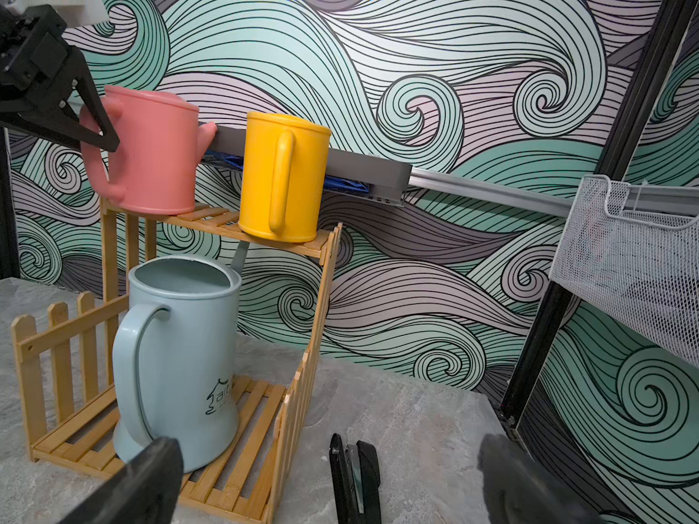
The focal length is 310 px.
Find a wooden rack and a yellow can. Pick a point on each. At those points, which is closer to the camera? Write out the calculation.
Wooden rack: pixel (77, 446), depth ≈ 36.4 cm
Yellow can: pixel (286, 143), depth ≈ 29.8 cm
Compare the depths: 29.8 < 36.4
Closer to the camera: yellow can
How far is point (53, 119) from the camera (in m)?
0.268
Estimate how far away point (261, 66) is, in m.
0.587
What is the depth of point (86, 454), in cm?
35.9
